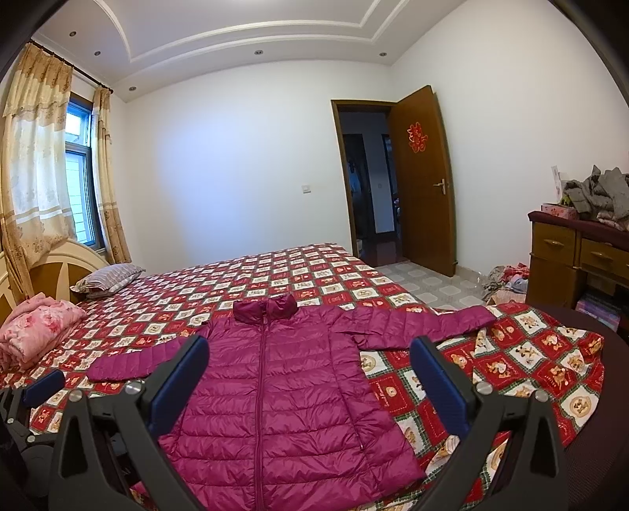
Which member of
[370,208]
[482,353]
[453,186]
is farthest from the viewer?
[370,208]

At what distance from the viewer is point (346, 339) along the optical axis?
36.2 cm

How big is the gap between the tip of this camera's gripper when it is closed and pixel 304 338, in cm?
26.6

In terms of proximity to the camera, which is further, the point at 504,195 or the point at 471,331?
the point at 504,195

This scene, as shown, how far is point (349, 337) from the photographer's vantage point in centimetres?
36.8

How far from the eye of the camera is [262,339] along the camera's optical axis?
1.307 feet

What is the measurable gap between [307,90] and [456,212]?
192.3 cm

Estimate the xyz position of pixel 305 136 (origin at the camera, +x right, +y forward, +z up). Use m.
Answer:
(-0.018, 2.155, 1.304)

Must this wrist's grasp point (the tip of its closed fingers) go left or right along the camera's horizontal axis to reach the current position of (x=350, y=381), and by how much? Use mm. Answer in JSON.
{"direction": "right", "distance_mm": 52}

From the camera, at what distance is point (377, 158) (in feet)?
12.41

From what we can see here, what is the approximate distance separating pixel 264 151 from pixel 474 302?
2269 millimetres

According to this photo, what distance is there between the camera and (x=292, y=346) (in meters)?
0.37

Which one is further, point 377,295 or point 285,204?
point 285,204

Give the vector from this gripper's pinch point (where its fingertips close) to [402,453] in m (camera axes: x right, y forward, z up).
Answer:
(0.091, 0.040, -0.142)

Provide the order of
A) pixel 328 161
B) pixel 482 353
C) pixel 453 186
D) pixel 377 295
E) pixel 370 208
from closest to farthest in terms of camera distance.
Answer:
pixel 482 353 < pixel 377 295 < pixel 453 186 < pixel 328 161 < pixel 370 208

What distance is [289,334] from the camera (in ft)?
1.33

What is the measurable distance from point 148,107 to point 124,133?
1.241 feet

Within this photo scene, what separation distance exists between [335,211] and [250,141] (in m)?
1.10

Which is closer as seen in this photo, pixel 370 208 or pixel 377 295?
pixel 377 295

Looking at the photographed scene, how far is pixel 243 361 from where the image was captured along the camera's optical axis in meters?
0.33

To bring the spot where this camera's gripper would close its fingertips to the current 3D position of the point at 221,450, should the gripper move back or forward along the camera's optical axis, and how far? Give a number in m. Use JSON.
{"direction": "forward", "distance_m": 0.051}

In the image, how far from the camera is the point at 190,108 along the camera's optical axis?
72.74 inches

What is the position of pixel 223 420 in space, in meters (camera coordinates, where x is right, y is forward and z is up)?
(-0.092, 0.220, -0.169)

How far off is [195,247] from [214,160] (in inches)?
33.93

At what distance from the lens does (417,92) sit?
173.6 cm

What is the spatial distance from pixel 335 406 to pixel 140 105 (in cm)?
300.7

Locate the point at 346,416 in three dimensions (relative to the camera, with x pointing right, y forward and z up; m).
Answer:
(0.041, 0.220, -0.155)
